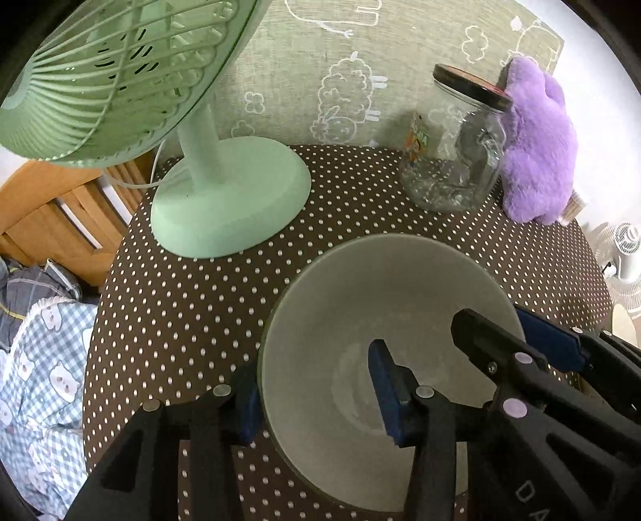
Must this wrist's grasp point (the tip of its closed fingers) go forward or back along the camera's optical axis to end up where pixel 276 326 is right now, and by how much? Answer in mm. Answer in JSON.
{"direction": "back", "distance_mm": 42}

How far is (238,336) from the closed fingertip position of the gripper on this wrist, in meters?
0.063

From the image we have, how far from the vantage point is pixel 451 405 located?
62mm

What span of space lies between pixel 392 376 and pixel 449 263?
0.215 feet

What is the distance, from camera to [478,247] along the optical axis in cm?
20.4

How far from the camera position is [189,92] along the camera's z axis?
68mm

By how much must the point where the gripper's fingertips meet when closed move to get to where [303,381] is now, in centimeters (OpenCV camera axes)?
(-0.8, 0.9, -3.2)

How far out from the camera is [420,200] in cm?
21.3

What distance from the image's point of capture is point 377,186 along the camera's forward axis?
0.778 feet

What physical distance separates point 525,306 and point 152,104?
0.302 meters

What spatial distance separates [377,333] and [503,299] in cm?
7.0

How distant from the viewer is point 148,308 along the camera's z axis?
161mm

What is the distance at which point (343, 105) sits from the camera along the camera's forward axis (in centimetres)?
23.2

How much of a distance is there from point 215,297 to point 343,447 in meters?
0.133

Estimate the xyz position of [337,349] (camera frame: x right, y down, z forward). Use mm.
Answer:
(7, 36, 120)

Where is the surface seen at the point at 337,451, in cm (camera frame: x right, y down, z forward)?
(0.6, 7.6, 8.9)

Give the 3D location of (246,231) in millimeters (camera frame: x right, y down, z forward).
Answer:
(-61, -37, 188)

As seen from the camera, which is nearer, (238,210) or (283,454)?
(283,454)

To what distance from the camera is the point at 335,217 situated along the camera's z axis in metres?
0.212

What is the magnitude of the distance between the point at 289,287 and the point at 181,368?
0.374 ft

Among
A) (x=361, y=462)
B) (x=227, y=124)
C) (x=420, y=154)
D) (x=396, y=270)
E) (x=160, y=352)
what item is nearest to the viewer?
(x=361, y=462)

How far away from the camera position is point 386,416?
0.245 feet

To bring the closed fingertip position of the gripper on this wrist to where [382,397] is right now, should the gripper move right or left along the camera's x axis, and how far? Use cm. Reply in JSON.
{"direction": "right", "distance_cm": 2.2}

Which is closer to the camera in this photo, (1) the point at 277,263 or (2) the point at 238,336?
(2) the point at 238,336

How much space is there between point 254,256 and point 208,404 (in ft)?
0.447

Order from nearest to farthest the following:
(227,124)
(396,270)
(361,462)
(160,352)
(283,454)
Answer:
(283,454) < (361,462) < (396,270) < (160,352) < (227,124)
